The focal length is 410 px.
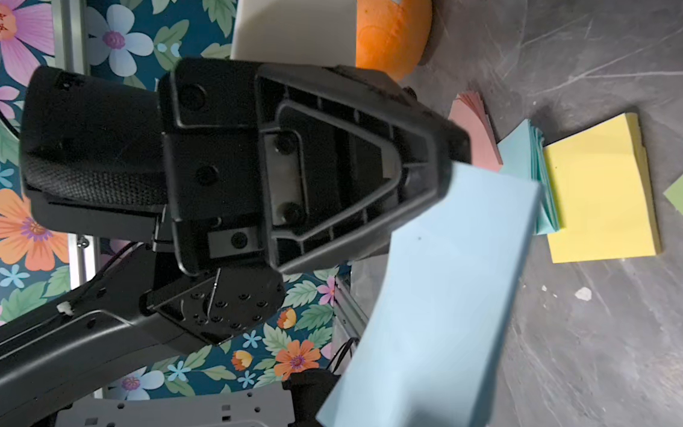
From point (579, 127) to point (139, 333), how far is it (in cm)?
30.0

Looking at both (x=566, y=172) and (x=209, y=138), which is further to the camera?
(x=566, y=172)

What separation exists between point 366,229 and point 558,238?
0.202m

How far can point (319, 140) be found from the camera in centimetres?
13.3

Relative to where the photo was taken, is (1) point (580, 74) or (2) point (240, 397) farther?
(2) point (240, 397)

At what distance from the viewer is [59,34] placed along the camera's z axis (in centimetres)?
57.9

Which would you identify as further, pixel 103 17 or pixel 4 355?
pixel 103 17

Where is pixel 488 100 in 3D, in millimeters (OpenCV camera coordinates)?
(131, -94, 344)

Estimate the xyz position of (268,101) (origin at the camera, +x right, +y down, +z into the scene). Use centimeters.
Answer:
(-2.2, -3.4, 13.7)

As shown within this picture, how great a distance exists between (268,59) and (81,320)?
8.12 inches

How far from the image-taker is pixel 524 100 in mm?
298

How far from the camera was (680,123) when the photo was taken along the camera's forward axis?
0.610 ft

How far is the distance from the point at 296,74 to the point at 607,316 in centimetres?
22.7

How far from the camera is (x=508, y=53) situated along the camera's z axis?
0.318 meters

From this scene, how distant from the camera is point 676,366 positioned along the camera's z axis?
187 millimetres

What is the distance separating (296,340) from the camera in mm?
823

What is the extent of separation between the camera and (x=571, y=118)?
25.6cm

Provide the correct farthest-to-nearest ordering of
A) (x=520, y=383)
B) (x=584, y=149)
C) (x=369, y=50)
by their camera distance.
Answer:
(x=369, y=50)
(x=520, y=383)
(x=584, y=149)

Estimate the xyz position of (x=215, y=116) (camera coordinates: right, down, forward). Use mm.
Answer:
(-38, -28, 137)

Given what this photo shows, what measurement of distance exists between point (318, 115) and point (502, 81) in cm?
25.8

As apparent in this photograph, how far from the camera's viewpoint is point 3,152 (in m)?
0.614

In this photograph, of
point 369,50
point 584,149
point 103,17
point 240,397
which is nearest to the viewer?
point 584,149

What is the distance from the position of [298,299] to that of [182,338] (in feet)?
1.769
